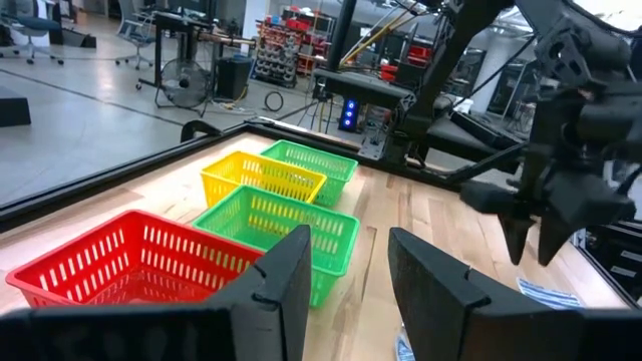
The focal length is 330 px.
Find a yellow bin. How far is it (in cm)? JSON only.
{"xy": [244, 168], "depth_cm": 56.4}
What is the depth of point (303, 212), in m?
0.45
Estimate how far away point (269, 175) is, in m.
0.56
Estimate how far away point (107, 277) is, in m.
0.33
